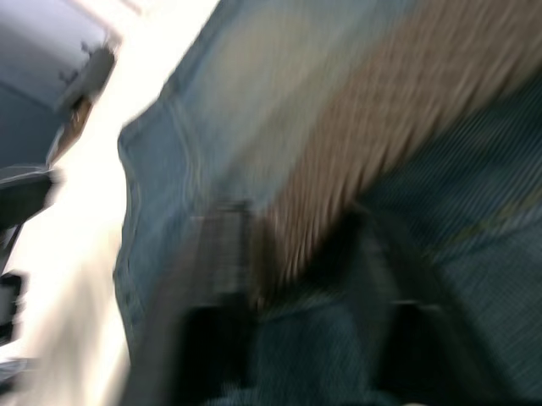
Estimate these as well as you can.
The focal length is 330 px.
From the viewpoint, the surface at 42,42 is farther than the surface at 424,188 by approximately 765 millimeters.
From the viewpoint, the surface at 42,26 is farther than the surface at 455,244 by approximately 743 millimeters.
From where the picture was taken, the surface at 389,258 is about 67 millimeters away.
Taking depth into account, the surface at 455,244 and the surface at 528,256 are 14 millimeters apart.
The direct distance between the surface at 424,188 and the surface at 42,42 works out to 1065 millimeters.
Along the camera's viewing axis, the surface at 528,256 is 68 millimeters out.
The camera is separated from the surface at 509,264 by 71 millimeters.
